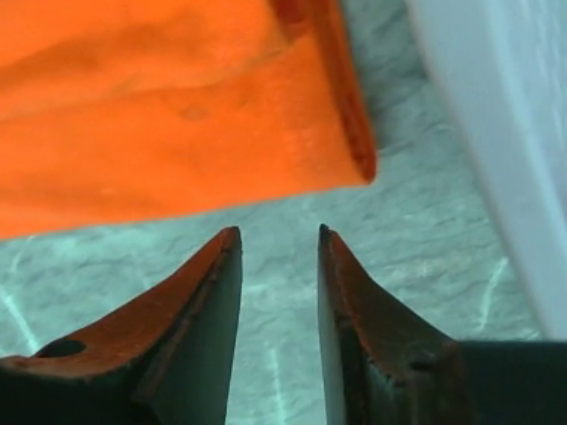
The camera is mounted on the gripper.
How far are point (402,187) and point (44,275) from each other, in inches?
6.5 in
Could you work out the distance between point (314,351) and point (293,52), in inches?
6.3 in
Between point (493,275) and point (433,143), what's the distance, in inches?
2.7 in
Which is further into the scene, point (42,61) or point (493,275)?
Point (493,275)
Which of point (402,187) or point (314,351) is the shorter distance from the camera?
Point (402,187)
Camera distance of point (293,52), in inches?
6.2 in
